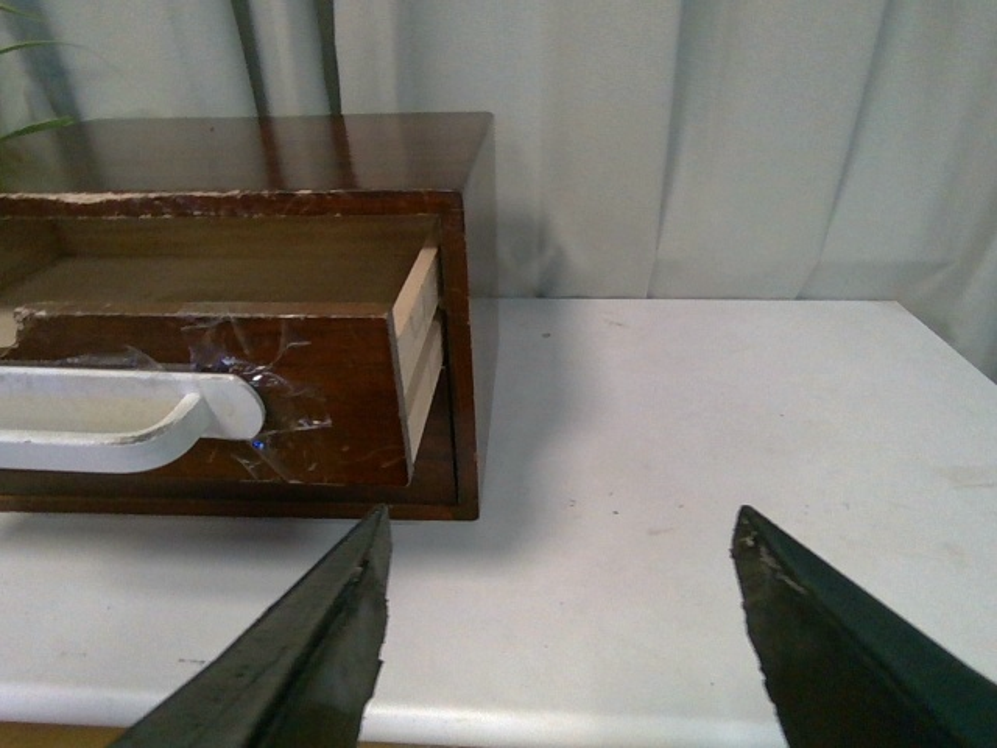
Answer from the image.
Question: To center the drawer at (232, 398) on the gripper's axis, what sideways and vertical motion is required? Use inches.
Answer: left 4.3 in / down 2.1 in

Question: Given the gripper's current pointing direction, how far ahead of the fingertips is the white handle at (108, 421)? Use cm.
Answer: 12.5 cm

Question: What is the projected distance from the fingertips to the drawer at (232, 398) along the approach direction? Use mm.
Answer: 123 mm

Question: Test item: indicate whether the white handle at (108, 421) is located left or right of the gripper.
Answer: left

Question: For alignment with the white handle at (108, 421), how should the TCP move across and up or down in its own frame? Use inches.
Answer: left 6.4 in / down 2.6 in

